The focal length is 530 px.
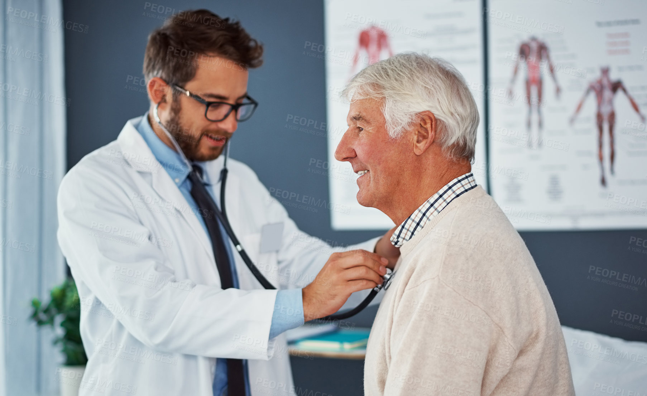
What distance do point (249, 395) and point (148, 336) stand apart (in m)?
0.36

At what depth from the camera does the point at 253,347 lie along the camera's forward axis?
1.22m

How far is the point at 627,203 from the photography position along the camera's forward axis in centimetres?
214

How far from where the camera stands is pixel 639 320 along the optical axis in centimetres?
216

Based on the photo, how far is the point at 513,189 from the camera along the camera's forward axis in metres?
2.32

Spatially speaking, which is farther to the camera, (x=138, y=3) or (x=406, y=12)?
(x=138, y=3)

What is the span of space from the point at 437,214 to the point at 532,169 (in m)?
1.43

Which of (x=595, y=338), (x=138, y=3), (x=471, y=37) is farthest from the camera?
(x=138, y=3)

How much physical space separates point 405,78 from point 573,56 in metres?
1.50

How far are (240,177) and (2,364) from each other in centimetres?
171

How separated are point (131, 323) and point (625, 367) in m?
1.56

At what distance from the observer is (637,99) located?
2109 millimetres

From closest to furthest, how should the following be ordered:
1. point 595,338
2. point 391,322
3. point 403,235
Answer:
point 391,322, point 403,235, point 595,338

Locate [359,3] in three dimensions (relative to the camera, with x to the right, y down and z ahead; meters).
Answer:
(0.17, -0.94, 2.56)

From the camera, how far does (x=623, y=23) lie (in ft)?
6.98

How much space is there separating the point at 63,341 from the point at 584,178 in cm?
246

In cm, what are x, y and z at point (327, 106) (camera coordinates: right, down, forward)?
(2, -46, 267)

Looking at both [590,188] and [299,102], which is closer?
[590,188]

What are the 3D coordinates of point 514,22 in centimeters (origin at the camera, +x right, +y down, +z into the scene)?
(83, -76, 230)

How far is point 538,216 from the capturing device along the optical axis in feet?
7.50

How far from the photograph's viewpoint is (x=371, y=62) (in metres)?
2.54

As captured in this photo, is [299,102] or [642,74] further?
[299,102]

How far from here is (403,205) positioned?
1092mm
